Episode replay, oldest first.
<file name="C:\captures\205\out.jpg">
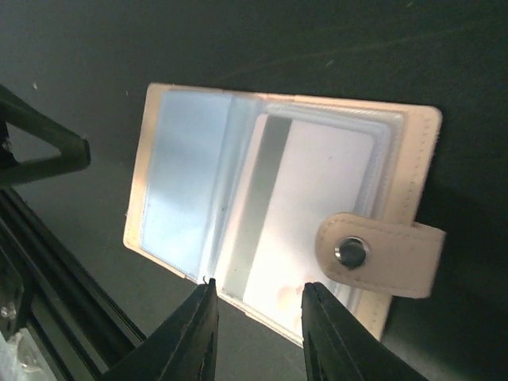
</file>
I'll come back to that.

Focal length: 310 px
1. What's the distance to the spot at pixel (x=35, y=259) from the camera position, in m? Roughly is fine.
0.29
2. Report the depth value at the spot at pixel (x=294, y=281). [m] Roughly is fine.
0.13
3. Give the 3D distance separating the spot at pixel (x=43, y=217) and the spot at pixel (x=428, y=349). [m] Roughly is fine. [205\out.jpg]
0.31
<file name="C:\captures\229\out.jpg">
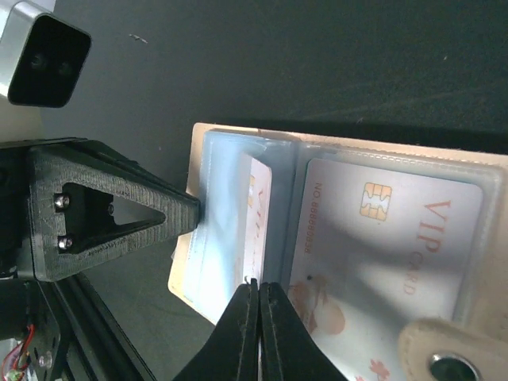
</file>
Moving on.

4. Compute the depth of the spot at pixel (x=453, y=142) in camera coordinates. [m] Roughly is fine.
0.10
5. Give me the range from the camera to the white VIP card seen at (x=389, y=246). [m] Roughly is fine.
0.10
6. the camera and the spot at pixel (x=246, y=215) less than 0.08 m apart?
no
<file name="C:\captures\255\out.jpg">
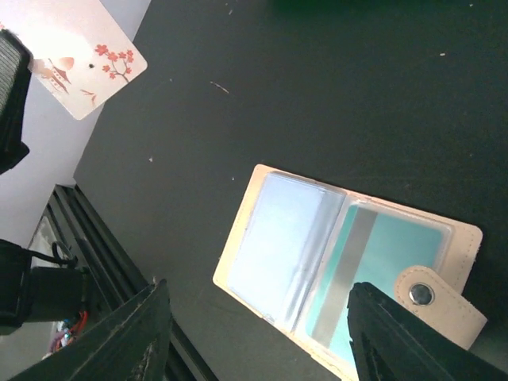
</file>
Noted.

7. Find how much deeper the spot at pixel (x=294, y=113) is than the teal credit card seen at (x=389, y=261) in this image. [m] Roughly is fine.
0.08
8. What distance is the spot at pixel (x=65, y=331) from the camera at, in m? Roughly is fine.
0.39
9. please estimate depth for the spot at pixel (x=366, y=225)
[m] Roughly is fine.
0.18
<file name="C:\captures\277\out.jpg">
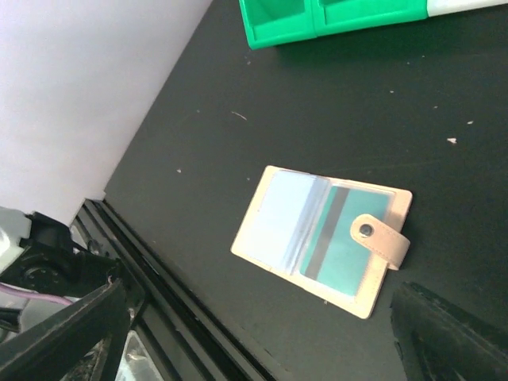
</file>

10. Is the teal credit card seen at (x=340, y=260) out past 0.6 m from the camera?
no
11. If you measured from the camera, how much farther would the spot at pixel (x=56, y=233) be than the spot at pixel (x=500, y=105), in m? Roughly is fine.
0.17
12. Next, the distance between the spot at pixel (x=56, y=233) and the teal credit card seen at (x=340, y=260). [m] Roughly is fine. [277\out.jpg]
0.35
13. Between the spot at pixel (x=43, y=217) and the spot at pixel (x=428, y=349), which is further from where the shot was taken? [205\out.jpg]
spot at pixel (x=43, y=217)
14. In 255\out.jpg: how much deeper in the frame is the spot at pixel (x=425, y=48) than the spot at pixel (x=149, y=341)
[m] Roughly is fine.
0.12
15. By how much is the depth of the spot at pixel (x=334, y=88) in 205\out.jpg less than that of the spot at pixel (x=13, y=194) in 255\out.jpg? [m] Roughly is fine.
0.45
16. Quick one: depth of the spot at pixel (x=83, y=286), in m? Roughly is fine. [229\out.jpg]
0.29
